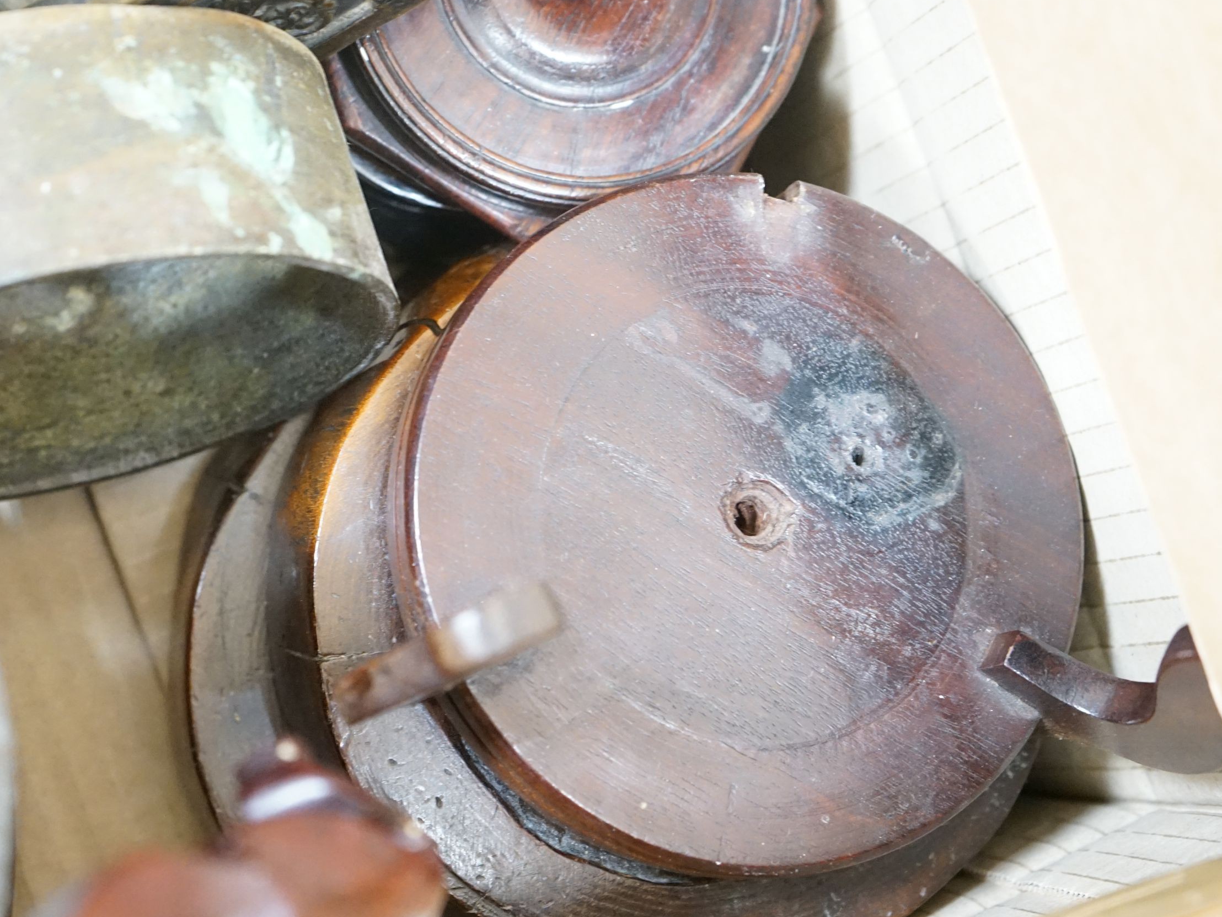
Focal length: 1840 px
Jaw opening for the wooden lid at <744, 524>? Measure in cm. The width of the wooden lid at <744, 524> is 11.1 centimeters.
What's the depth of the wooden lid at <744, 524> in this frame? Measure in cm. From the viewpoint of this photo, the wooden lid at <744, 524> is 29.4 centimeters away.
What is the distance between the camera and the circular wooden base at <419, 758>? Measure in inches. From the lens, the circular wooden base at <419, 758> is about 11.7 inches away.
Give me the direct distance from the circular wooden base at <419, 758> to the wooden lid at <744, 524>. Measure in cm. The circular wooden base at <419, 758> and the wooden lid at <744, 524> sit about 6.4 centimeters from each other.
